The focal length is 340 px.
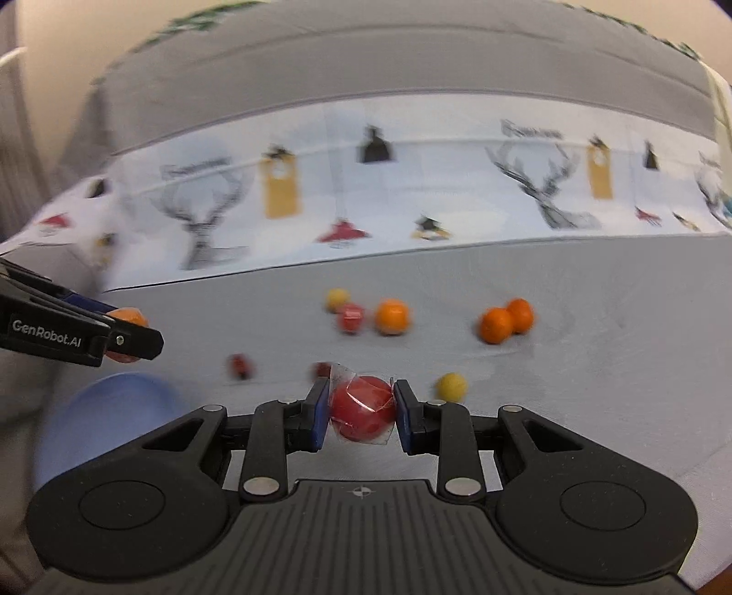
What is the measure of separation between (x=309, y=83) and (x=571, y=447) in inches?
23.51

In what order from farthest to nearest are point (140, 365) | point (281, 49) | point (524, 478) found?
point (281, 49) → point (140, 365) → point (524, 478)

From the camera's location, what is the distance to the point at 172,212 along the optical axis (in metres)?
0.55

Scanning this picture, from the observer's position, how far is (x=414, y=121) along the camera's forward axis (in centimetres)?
50.7

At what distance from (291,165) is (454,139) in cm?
27.9

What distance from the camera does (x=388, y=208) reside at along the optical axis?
21.53 inches

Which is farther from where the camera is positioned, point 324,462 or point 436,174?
point 436,174

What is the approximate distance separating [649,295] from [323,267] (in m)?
0.46

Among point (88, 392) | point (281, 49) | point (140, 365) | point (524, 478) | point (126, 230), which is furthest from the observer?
point (126, 230)

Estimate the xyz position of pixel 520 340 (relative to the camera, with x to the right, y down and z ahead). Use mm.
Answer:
(161, 34, 327)

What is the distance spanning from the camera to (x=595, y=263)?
412 millimetres

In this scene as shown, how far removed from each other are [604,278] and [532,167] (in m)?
0.26

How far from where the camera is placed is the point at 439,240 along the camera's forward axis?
0.49 m

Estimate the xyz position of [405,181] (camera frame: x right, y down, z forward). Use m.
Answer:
(0.068, -0.209, 0.540)

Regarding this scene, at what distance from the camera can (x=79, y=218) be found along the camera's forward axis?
1.422 feet

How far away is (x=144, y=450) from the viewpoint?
0.06 metres

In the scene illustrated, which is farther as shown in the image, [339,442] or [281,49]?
[281,49]

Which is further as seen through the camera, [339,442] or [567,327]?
[567,327]

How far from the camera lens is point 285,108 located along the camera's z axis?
0.50 metres

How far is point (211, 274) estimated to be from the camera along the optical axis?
0.49 metres

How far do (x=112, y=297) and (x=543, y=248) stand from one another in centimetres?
69.4

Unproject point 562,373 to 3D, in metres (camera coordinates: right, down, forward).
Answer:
(0.190, 0.063, 0.285)

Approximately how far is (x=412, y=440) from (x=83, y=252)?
57.8 cm
